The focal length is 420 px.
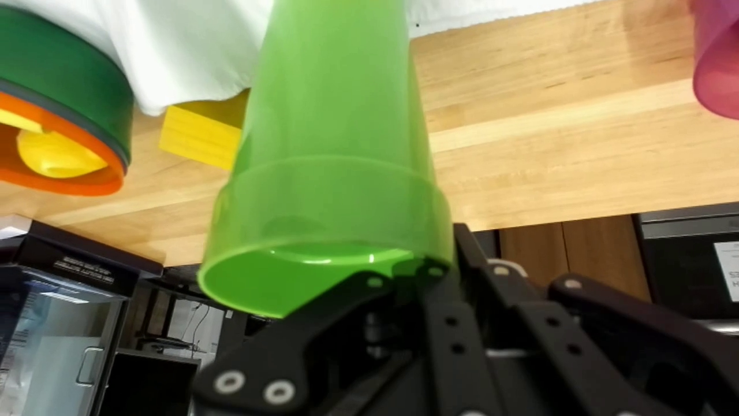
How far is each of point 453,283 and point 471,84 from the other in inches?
7.48

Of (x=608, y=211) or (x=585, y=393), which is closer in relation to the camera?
(x=585, y=393)

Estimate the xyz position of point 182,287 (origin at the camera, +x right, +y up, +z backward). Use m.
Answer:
(-2.075, -0.879, -4.695)

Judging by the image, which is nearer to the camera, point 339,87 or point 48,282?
point 339,87

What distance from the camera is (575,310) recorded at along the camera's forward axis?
0.365ft

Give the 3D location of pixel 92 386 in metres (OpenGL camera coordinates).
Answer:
(-1.964, -1.263, -3.002)

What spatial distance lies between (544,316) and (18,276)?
0.668m

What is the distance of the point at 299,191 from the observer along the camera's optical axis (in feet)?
0.388

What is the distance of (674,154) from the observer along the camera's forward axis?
330mm

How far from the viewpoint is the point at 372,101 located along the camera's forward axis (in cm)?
14.0

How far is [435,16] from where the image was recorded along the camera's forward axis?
21.1cm

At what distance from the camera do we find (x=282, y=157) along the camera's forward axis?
126mm

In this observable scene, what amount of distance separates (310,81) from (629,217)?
247.7 centimetres

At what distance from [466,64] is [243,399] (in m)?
0.235

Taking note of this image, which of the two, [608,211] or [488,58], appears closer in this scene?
[488,58]

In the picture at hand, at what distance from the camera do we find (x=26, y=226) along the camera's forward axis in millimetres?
503

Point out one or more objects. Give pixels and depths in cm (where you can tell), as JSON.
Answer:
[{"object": "green cup", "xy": [334, 121], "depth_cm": 13.2}, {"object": "green bowl", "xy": [72, 86], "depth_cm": 22.1}, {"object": "yellow block", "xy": [199, 133], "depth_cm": 24.7}, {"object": "pink bowl", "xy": [715, 70]}]

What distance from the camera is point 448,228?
0.133 m
